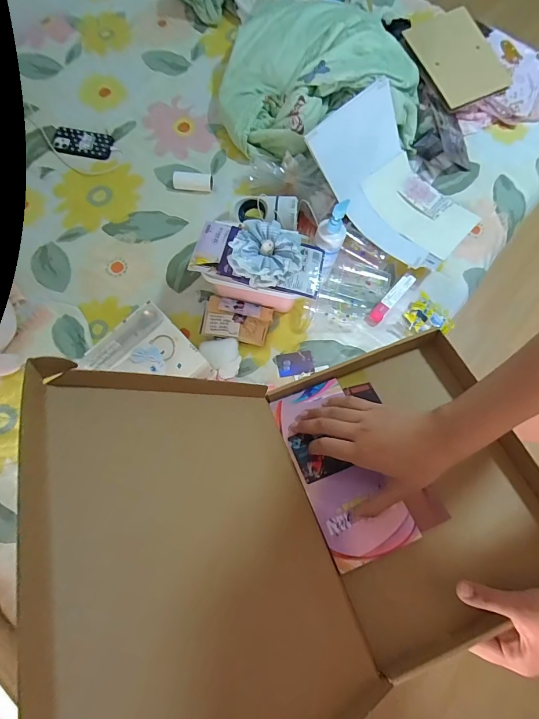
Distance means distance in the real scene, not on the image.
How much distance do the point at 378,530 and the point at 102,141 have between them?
3.913ft

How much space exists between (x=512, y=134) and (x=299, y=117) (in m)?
0.629

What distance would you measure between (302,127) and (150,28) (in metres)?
0.702

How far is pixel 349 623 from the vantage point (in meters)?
0.351

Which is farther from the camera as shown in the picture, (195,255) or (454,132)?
(454,132)

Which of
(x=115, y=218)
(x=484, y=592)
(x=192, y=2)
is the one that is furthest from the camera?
(x=192, y=2)

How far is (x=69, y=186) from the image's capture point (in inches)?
37.84

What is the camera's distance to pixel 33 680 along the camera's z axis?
0.569 feet

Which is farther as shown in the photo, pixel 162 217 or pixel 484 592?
pixel 162 217

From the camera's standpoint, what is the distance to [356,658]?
326 mm

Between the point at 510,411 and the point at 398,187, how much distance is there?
79.9cm

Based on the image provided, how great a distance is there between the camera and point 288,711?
287mm

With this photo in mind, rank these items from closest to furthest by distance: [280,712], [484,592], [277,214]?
1. [280,712]
2. [484,592]
3. [277,214]

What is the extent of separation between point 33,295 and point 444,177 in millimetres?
1115

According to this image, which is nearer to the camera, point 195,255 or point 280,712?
point 280,712

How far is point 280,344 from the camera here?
86.2cm

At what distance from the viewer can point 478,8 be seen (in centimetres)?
149.3

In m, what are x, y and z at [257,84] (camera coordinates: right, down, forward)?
(-0.034, -0.778, 1.009)

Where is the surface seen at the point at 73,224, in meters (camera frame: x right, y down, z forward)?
(-0.514, -0.356, 0.938)

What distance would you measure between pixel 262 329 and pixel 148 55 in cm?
94.9

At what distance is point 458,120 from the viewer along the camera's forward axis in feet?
3.398

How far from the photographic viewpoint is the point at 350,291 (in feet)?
2.902

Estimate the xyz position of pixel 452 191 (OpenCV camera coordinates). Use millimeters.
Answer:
(498, -457, 973)
